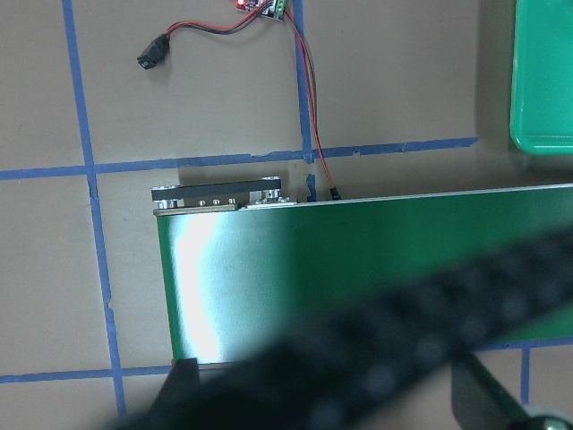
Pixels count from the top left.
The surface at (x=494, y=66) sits 17.3 inches from the camera.
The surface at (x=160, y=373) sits 19.2 inches from the camera.
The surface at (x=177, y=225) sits 15.4 inches from the camera.
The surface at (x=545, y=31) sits 17.1 inches from the camera.
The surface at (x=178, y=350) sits 16.1 inches from the camera.
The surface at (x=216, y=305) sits 15.9 inches from the camera.
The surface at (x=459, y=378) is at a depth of 5.4 inches.
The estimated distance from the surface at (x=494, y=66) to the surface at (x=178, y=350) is 17.3 inches.
